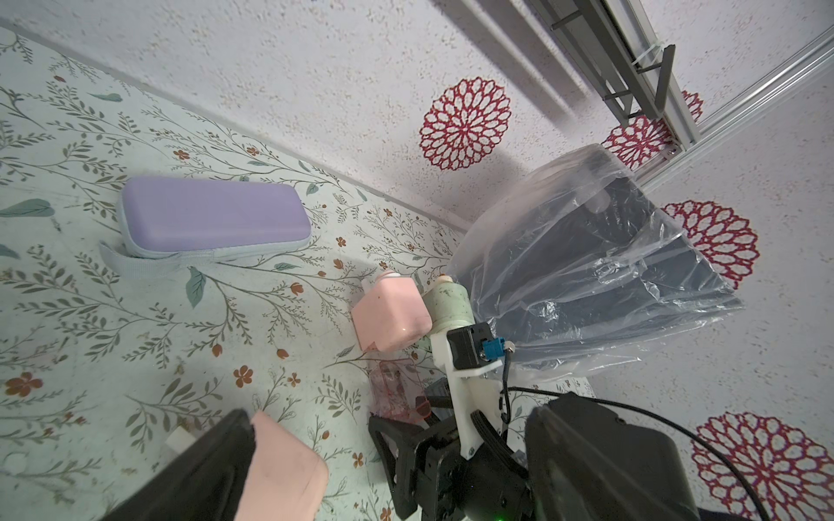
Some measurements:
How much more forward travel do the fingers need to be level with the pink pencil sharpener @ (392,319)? 0.179 meters.
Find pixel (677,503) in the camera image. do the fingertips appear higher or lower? Higher.
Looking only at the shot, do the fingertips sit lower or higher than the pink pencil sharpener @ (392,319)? Lower.
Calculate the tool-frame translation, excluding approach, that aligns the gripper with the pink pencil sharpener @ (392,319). Left 0.005 meters; down 0.101 meters.
